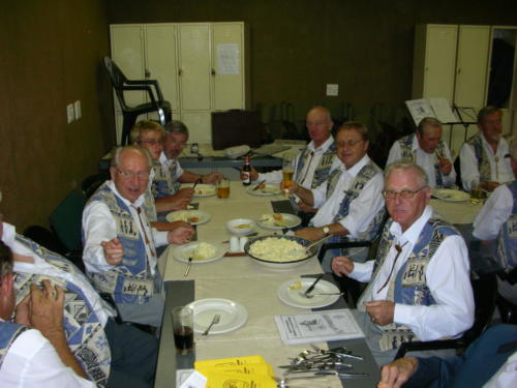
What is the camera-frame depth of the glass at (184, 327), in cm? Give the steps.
Edge pixels: (181, 306), (184, 353)
Real span across the view ≈ 16.5 cm
Apparent span = √((184 − 181)² + (353 − 306)²) = 47 px
Focal length ≈ 520 px
Depth = focal length × real span / apparent span = 520 × 16.5 / 47 = 182.6 cm
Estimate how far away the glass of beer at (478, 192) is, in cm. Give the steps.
Edge pixels: (479, 184), (479, 203)
Real span across the view ≈ 12.2 cm
Apparent span = 203 − 184 = 19 px
Depth = focal length × real span / apparent span = 520 × 12.2 / 19 = 333.9 cm
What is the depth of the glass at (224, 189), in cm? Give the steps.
Edge pixels: (223, 178), (223, 198)
Real span across the view ≈ 13.7 cm
Apparent span = 198 − 178 = 20 px
Depth = focal length × real span / apparent span = 520 × 13.7 / 20 = 356.2 cm
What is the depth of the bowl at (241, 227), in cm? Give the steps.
Edge pixels: (226, 227), (255, 227)
Real span across the view ≈ 15.8 cm
Apparent span = 255 − 226 = 29 px
Depth = focal length × real span / apparent span = 520 × 15.8 / 29 = 283.3 cm
